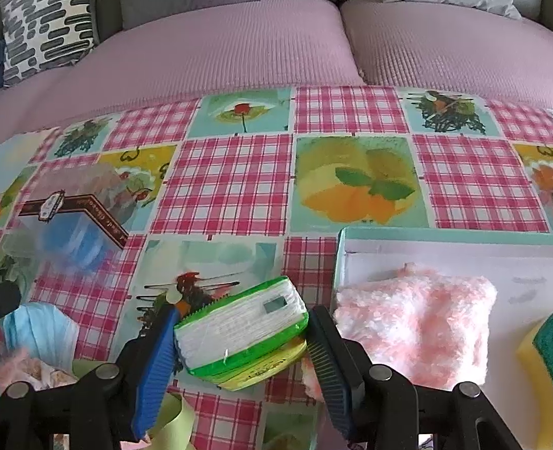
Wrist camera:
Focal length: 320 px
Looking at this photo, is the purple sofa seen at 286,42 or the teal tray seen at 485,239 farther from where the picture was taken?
the purple sofa
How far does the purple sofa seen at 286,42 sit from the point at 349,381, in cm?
approx. 53.0 centimeters
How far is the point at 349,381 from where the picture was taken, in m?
approx. 0.074 meters
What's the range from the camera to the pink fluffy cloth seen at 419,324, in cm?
approx. 14.4 centimeters
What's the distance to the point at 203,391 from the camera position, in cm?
approx. 18.2 centimeters
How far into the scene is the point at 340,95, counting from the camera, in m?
approx. 0.342 meters
